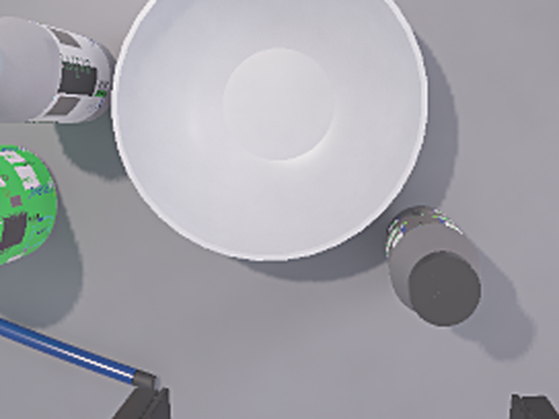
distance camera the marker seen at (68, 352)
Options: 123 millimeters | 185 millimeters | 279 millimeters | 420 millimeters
420 millimeters
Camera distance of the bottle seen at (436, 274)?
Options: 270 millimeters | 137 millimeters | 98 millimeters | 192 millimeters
270 millimeters
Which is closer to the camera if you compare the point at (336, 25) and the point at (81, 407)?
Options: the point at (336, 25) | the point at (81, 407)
the point at (336, 25)
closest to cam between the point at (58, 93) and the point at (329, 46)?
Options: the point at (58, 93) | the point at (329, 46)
the point at (58, 93)
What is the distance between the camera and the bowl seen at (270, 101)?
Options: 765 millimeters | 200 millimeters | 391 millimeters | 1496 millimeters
391 millimeters
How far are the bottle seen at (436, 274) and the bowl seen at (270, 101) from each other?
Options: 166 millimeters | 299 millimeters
166 millimeters
